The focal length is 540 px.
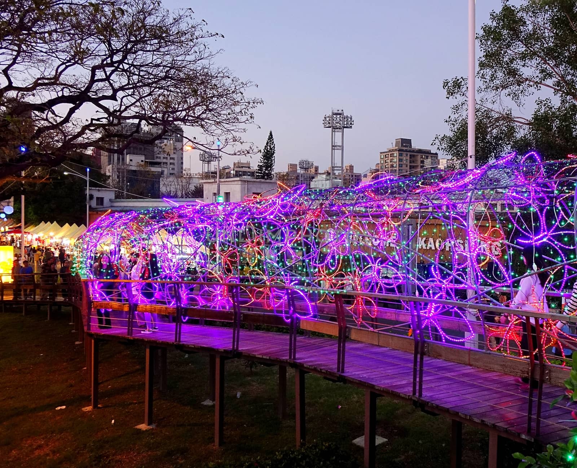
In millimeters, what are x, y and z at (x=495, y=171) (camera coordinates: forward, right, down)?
(6207, 2391, -728)

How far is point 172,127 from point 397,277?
5554 millimetres

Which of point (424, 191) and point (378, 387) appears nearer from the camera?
point (378, 387)

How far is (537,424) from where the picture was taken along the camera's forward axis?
3842 millimetres

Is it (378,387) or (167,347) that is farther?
(167,347)

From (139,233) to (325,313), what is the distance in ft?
16.6

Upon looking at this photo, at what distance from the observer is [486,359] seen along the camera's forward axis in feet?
18.4

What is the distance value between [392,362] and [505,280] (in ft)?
9.01

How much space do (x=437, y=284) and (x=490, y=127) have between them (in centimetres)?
794

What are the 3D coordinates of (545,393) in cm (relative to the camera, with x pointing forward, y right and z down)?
(479, 229, 142)

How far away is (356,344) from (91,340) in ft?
18.9

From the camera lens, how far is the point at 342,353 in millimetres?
5770

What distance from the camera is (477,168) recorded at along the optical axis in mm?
6336

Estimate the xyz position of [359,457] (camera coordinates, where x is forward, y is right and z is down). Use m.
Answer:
(7.00, 0.92, 2.92)

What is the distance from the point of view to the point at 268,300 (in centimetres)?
932

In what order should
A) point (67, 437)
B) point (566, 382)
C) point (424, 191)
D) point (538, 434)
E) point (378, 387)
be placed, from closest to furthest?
point (566, 382) < point (538, 434) < point (378, 387) < point (424, 191) < point (67, 437)

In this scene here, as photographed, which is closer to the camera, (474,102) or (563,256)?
(563,256)

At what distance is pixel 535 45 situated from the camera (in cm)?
1295

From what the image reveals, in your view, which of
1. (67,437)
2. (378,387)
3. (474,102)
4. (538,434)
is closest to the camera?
(538,434)

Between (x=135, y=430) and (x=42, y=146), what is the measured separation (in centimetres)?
555

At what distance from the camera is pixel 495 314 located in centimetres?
642

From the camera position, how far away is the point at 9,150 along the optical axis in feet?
31.8

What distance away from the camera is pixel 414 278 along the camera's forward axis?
8.05 metres
